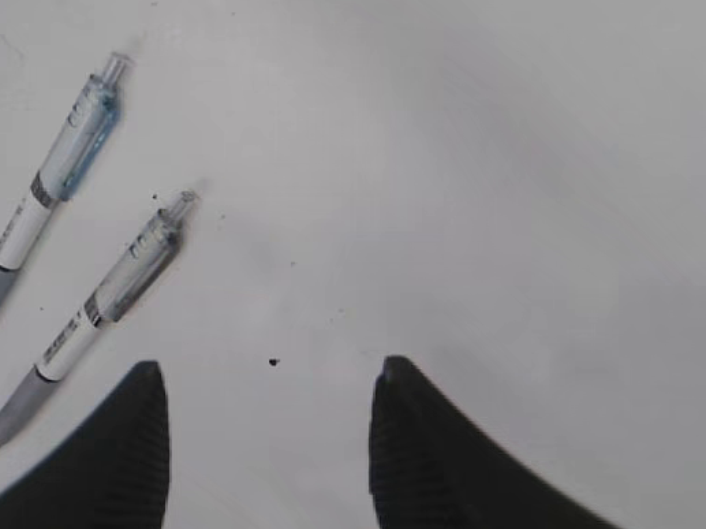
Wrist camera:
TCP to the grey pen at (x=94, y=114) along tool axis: 15 centimetres
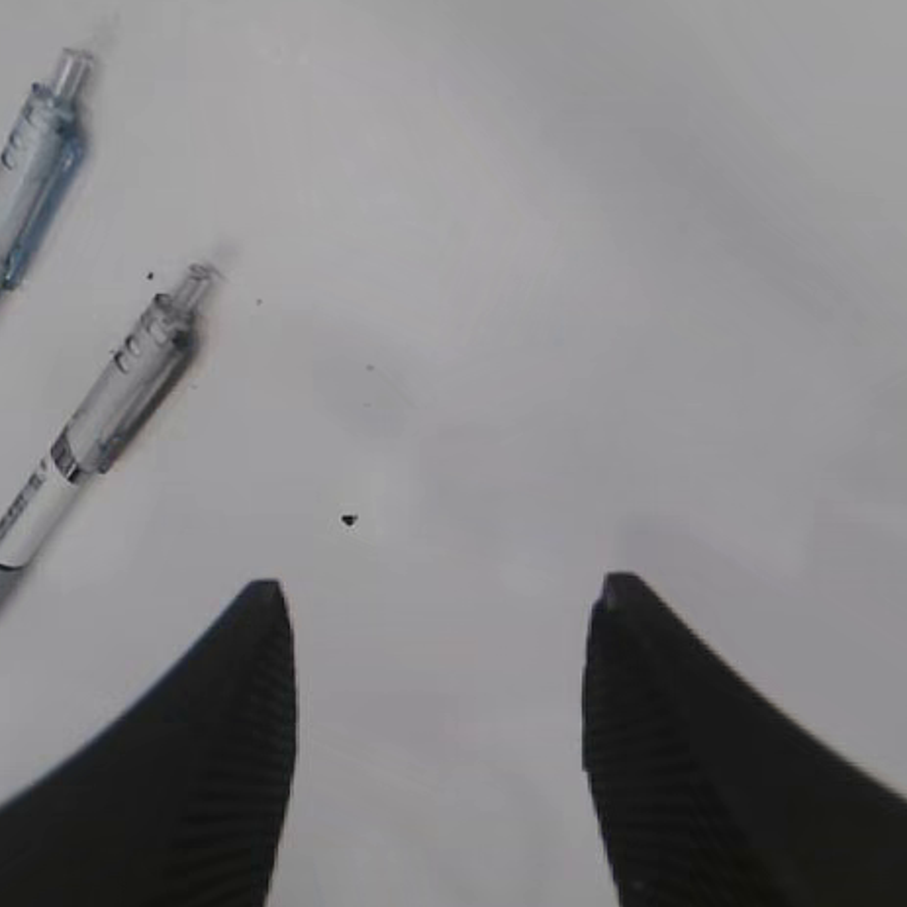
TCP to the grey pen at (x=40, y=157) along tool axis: 14 centimetres
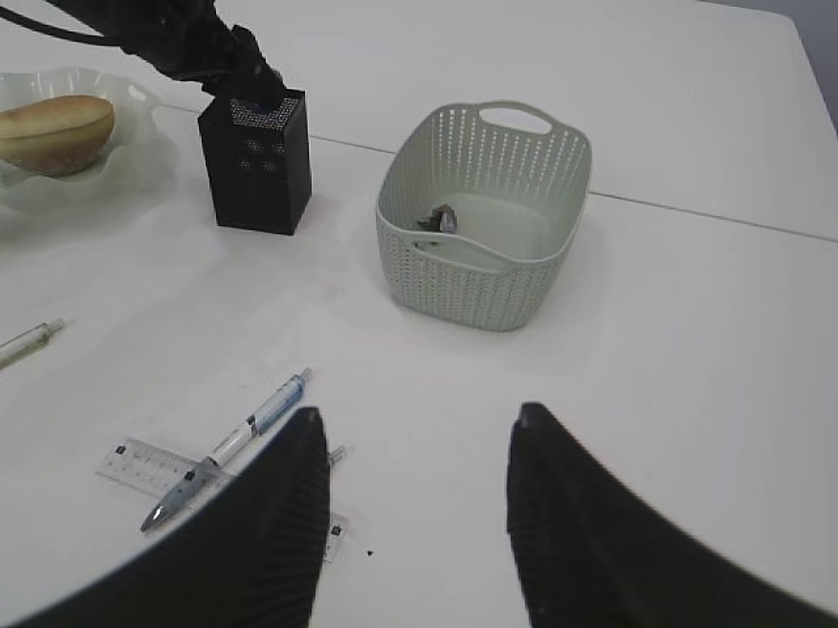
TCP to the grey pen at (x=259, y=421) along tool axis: 27 centimetres
